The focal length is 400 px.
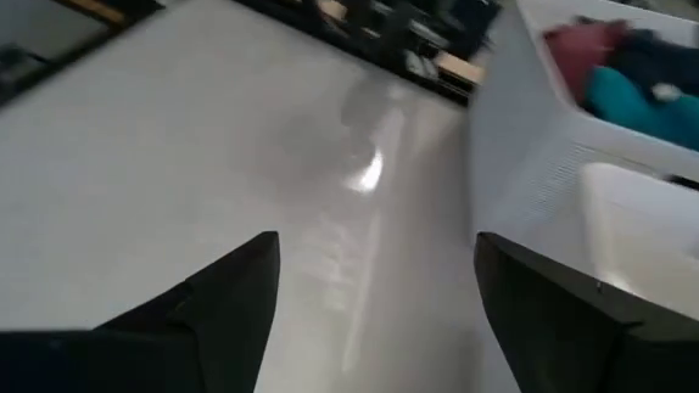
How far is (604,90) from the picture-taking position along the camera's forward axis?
405 mm

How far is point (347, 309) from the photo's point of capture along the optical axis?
15.34 inches

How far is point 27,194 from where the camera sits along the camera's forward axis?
0.35 meters

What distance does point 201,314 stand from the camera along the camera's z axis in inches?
2.46

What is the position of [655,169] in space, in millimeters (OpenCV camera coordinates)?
(286, -25, 370)

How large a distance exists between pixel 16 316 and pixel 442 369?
0.36 metres

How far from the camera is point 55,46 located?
487mm

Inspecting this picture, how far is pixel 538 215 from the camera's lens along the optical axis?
43.6 centimetres

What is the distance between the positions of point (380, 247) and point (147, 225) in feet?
0.81

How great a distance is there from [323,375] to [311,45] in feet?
1.91

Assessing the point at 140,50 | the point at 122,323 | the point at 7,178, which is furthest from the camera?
the point at 140,50

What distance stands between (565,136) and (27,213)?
1.618 ft

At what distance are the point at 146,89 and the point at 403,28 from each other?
0.33m

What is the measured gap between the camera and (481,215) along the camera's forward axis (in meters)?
0.50

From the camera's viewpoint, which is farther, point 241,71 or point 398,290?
point 241,71

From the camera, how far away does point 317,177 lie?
49.9 centimetres

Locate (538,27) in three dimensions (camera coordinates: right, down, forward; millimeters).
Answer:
(299, -268, 620)

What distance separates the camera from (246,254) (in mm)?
89

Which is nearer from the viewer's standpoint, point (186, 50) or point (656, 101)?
point (656, 101)

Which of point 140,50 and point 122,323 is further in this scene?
point 140,50

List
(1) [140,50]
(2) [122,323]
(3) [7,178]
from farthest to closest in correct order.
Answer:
(1) [140,50] → (3) [7,178] → (2) [122,323]

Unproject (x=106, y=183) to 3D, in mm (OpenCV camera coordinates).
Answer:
(-242, -13, 385)

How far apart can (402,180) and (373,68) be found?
0.979ft
